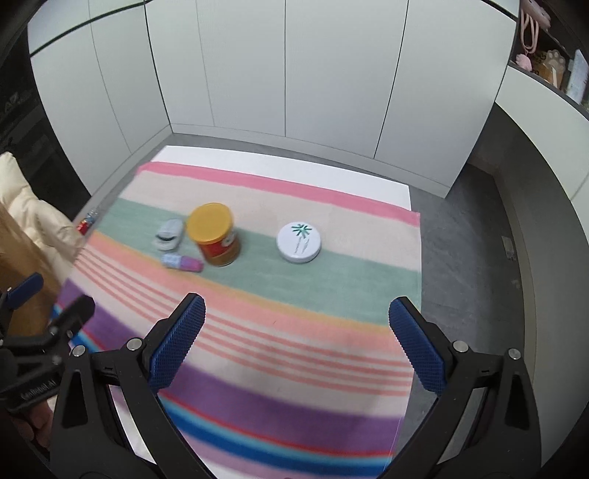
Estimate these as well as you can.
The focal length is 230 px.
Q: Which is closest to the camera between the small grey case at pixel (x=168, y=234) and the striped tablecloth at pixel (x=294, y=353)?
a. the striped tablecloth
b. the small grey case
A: a
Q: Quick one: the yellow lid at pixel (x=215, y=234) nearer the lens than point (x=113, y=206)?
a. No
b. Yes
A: b
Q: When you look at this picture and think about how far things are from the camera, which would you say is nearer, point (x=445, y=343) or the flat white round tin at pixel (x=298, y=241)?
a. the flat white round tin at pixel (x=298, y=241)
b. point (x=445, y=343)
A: b
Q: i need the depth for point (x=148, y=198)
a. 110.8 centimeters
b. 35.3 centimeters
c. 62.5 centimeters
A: b
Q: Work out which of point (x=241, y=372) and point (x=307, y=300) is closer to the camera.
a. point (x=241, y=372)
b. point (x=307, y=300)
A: a
